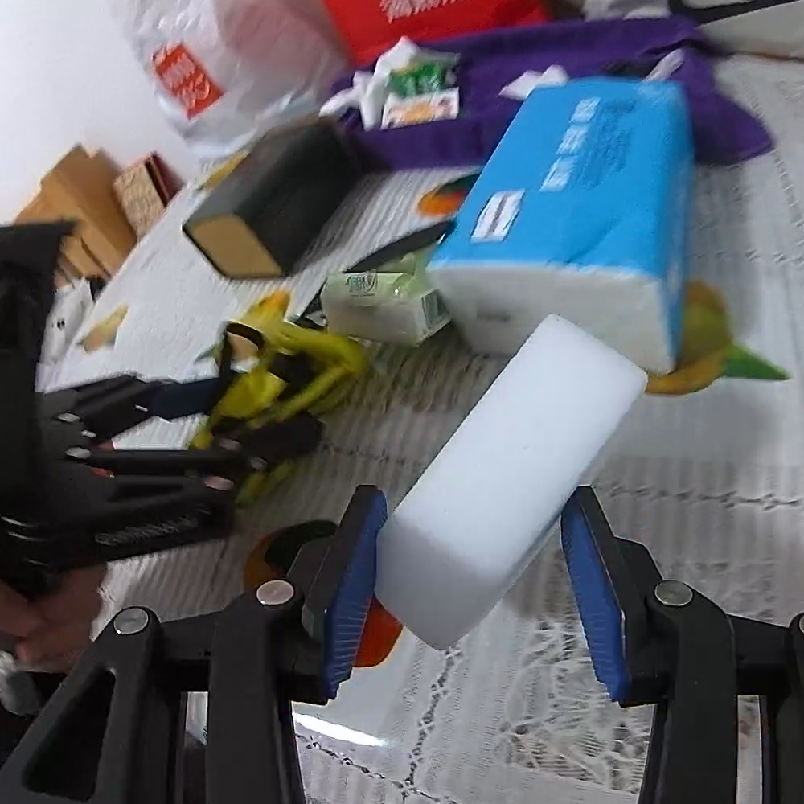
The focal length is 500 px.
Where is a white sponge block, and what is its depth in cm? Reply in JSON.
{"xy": [479, 513], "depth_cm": 10.2}
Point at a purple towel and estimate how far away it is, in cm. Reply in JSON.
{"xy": [613, 45], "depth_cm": 36.8}
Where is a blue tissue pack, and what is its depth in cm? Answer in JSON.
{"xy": [573, 219], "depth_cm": 16.7}
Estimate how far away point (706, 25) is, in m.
0.322
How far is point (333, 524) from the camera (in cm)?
19.2
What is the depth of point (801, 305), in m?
0.180
